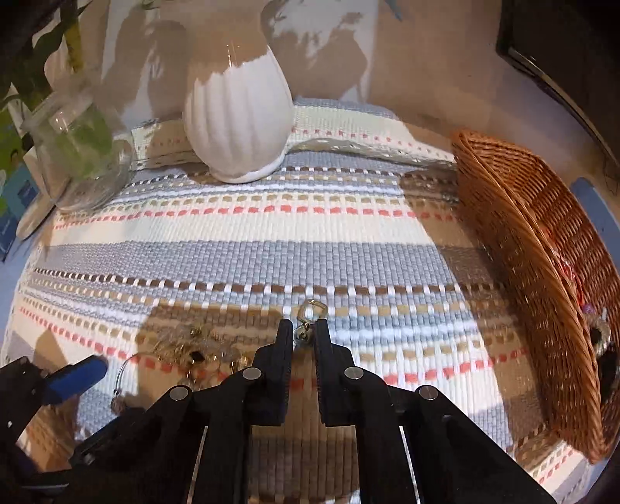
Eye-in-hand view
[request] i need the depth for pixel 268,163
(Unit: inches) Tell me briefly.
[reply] Looking through the camera, pixel 268,163 is about 7.6 inches away.
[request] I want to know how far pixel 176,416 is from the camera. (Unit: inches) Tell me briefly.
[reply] The camera sees pixel 176,416 at a depth of 2.1 inches.
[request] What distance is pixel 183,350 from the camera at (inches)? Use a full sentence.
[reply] The distance from the camera to pixel 183,350 comes out to 4.8 inches.
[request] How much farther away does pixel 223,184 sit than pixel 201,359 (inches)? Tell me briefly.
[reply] Depth-wise, pixel 223,184 exceeds pixel 201,359 by 3.2 inches.
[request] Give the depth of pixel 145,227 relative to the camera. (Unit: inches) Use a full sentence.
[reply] As far as I can tell, pixel 145,227 is 6.8 inches from the camera.
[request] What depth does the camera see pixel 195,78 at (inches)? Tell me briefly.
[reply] The distance from the camera to pixel 195,78 is 4.5 inches.
